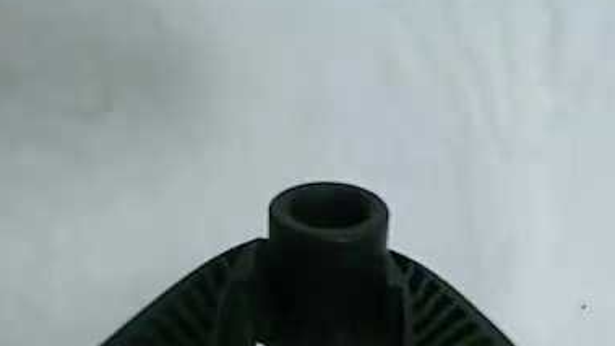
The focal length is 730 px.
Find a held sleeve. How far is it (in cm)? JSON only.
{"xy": [328, 319], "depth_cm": 12.0}
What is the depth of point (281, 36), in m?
0.194
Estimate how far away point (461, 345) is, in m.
0.105
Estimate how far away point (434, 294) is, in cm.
12.0
